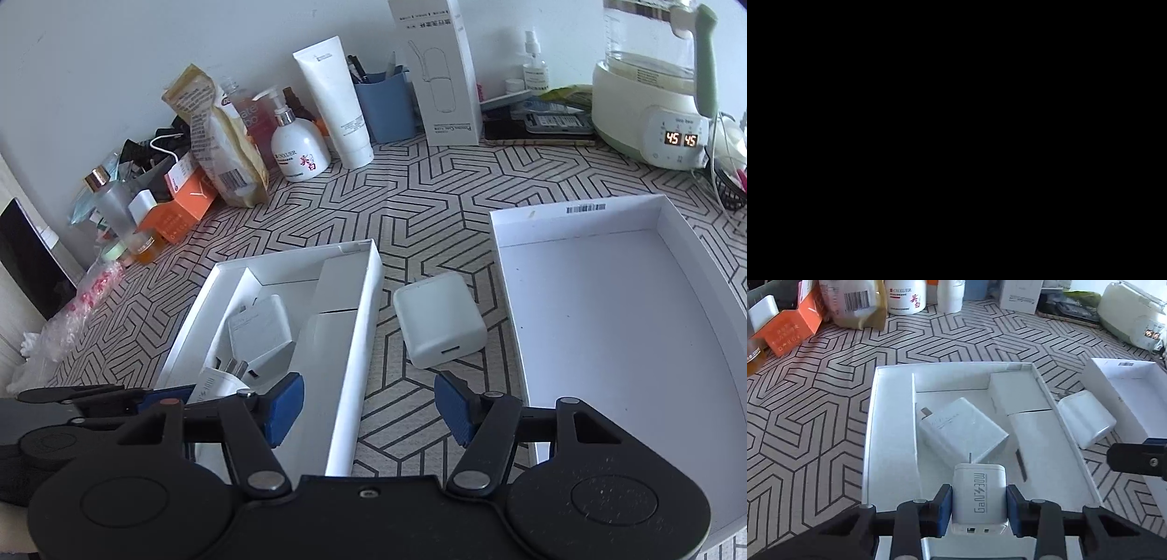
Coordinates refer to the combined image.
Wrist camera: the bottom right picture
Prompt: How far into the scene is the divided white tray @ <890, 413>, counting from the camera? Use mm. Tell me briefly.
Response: The divided white tray @ <890, 413> is at a depth of 207 millimeters.

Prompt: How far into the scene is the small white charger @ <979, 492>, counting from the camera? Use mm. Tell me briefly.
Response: The small white charger @ <979, 492> is at a depth of 130 millimeters.

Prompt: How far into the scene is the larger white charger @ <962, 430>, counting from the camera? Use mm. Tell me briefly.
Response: The larger white charger @ <962, 430> is at a depth of 209 millimeters.

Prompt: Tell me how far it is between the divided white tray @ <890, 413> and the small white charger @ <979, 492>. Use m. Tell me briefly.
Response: Between the divided white tray @ <890, 413> and the small white charger @ <979, 492>, the distance is 0.120 meters.

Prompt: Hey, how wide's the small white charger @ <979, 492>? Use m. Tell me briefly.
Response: The true width of the small white charger @ <979, 492> is 0.028 meters.

